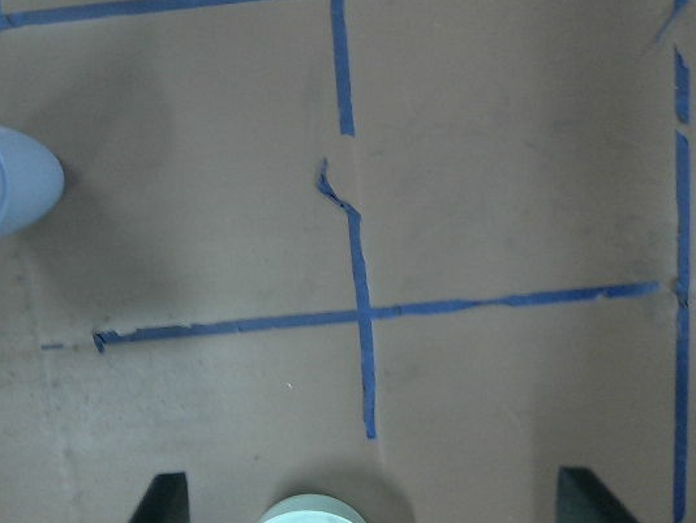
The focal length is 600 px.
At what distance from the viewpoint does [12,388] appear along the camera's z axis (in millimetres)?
462

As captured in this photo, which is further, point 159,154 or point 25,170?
point 159,154

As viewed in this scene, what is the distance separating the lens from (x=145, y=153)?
0.434 metres

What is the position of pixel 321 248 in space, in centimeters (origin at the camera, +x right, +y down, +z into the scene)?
(-2.0, -1.0, 44.7)

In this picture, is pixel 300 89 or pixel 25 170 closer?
pixel 25 170

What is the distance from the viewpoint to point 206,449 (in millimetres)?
473

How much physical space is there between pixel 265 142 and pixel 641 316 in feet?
1.012

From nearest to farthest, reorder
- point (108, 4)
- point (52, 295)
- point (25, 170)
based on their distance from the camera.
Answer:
point (25, 170), point (108, 4), point (52, 295)

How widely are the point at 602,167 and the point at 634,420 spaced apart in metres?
0.197

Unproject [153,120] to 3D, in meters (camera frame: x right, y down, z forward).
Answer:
(-0.141, -0.102, 0.430)

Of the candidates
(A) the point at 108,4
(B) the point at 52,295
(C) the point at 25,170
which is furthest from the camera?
(B) the point at 52,295

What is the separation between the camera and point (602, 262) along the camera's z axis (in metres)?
0.451

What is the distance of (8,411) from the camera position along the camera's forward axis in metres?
0.466

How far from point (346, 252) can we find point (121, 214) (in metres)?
0.168

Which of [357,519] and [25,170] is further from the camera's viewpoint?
[357,519]

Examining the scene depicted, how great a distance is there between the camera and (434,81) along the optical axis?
1.406 ft

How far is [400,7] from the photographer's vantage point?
0.420m

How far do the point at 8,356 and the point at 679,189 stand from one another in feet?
1.704

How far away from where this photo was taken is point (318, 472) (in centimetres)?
47.7

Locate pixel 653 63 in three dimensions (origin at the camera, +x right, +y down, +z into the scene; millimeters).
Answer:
(215, -139, 429)

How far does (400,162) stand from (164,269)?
0.192 m

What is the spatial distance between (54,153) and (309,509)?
1.054ft

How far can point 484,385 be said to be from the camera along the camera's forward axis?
1.529ft
